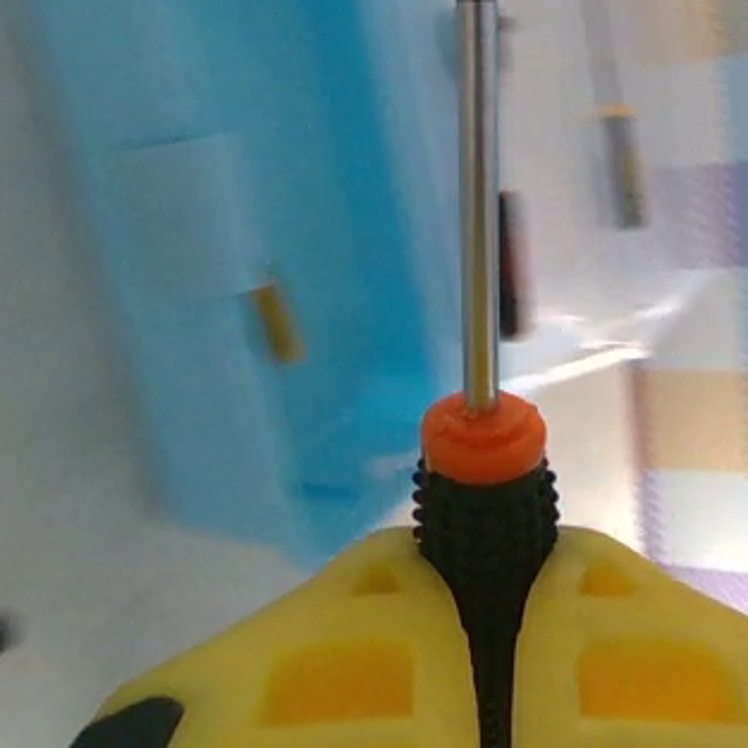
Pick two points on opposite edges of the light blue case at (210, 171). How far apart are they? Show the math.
True size ≈ 12.9 cm
Edge pixels: (85, 201), (427, 121)
Apparent size = √((427 − 85)² + (201 − 121)²) = 351 px
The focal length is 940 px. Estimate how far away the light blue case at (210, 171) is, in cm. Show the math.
Depth = focal length × true size ÷ apparent size = 940 × 12.9 ÷ 351 = 34.5 cm
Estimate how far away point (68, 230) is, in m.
0.326
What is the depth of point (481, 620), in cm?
7.6
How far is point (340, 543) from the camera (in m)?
0.334
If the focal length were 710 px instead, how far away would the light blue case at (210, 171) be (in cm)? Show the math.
Depth = focal length × true size ÷ apparent size = 710 × 12.9 ÷ 351 = 26.1 cm
